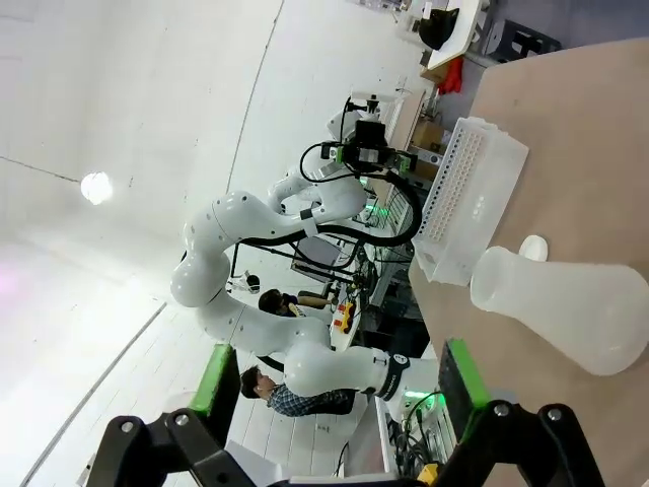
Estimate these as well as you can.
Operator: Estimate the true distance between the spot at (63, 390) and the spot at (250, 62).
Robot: Approx. 3.71 m.
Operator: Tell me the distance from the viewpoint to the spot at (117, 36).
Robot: Approx. 3.25 m.
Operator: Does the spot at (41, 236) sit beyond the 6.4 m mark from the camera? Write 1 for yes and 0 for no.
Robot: 0
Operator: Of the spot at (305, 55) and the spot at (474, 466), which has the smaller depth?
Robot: The spot at (474, 466).
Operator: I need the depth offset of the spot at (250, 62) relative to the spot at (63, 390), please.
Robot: Approx. 1.46 m.
